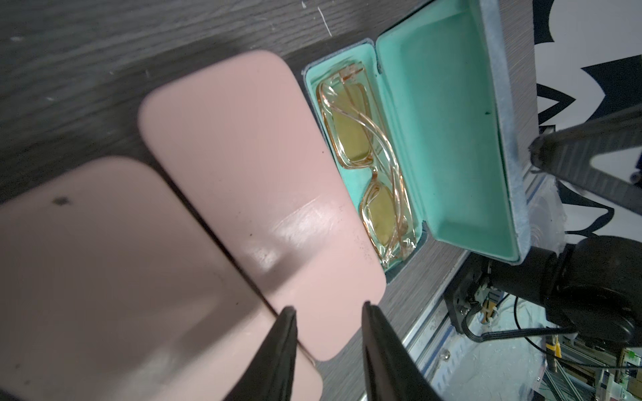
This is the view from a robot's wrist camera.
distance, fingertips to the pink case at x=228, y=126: 8.6 cm.
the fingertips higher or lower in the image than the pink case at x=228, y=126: Lower.
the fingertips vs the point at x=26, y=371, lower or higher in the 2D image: Higher.
